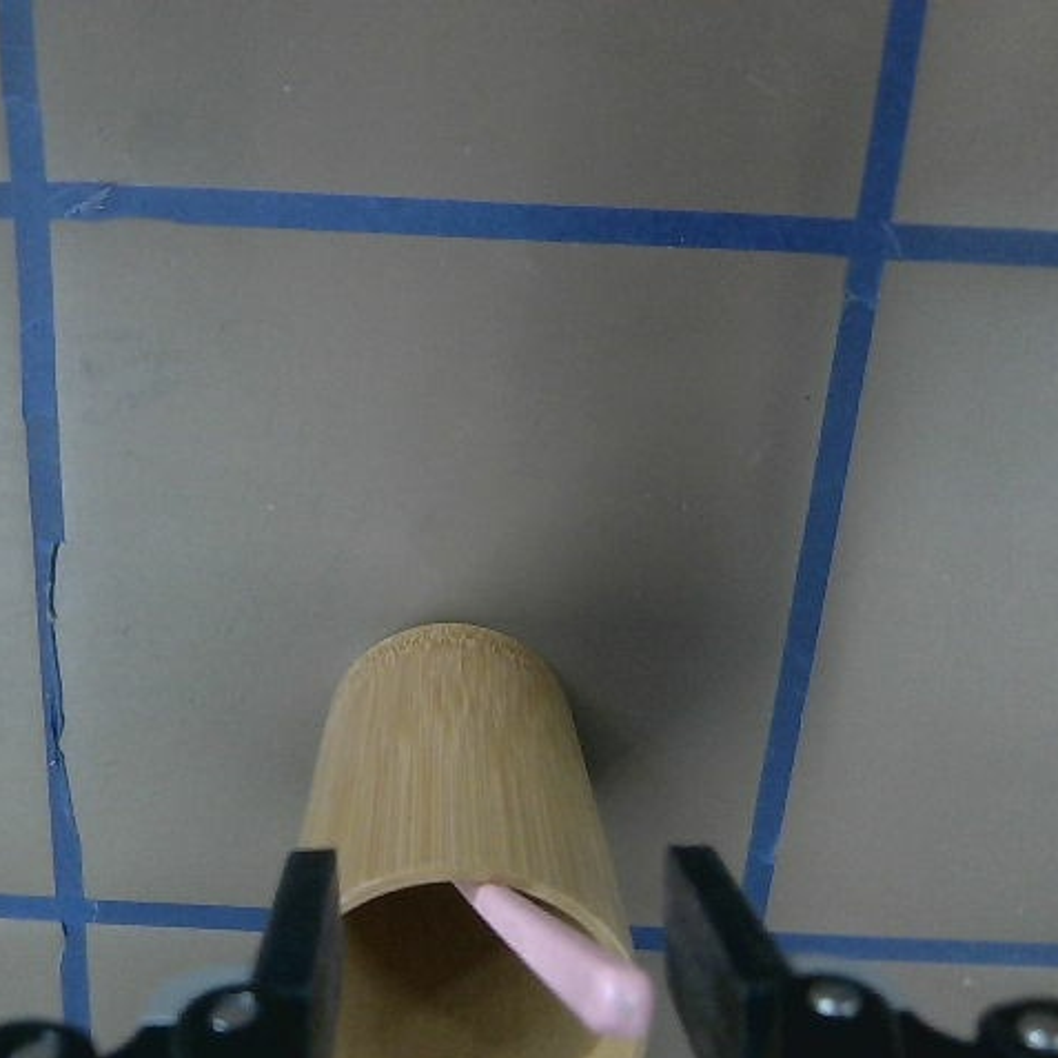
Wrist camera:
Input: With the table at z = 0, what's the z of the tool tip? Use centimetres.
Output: roughly 16.6 cm
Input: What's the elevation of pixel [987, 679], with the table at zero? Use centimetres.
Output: roughly 0.0 cm
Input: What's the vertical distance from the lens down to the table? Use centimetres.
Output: roughly 30.1 cm
